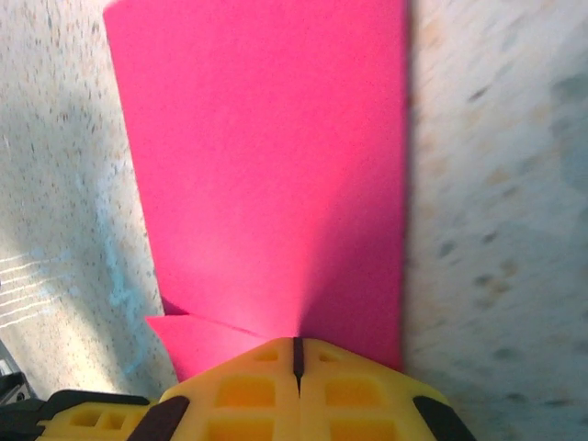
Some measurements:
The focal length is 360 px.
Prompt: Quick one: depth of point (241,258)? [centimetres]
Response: approx. 10.1 cm

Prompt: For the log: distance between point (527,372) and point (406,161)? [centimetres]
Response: approx. 4.2 cm

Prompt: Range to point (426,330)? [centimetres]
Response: approx. 7.1 cm

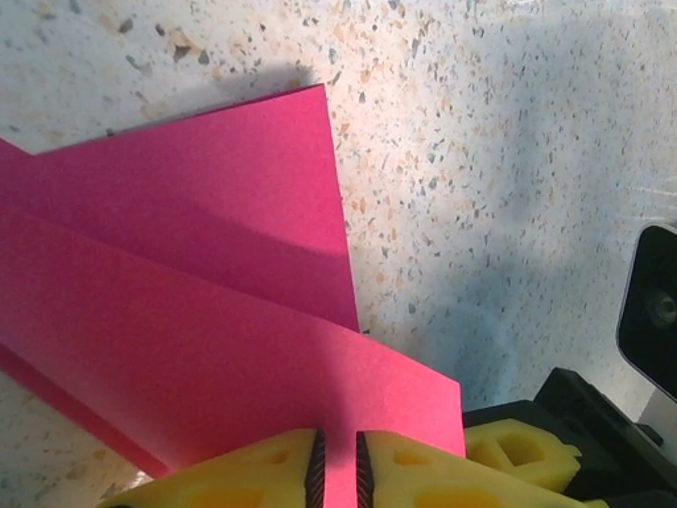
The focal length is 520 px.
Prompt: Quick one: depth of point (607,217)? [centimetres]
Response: approx. 27.5 cm

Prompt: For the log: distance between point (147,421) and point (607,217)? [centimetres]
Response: approx. 26.6 cm

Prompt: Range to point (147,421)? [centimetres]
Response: approx. 7.8 cm

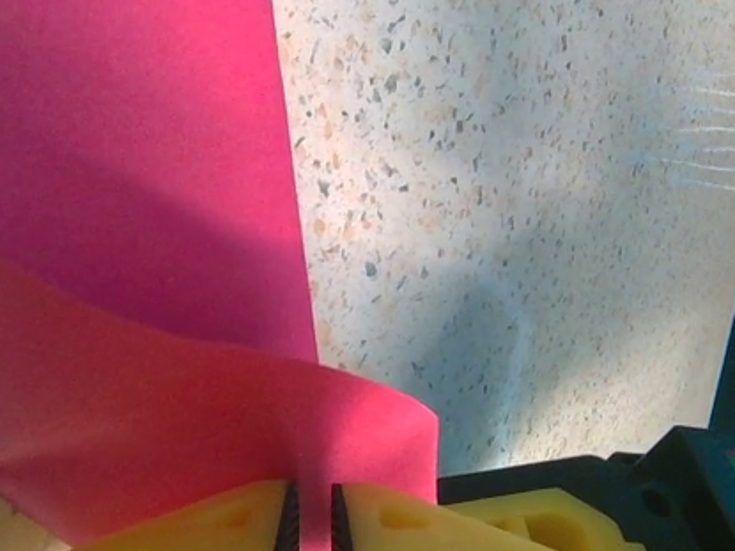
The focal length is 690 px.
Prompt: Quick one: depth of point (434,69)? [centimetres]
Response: approx. 13.9 cm

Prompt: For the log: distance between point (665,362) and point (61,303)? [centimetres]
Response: approx. 39.1 cm

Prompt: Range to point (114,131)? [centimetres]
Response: approx. 7.8 cm

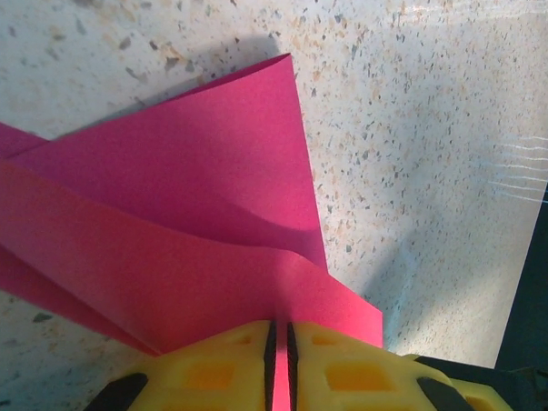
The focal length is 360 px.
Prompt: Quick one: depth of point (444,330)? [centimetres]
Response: approx. 27.1 cm

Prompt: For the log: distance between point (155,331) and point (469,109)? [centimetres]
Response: approx. 20.2 cm

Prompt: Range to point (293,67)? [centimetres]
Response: approx. 9.2 cm

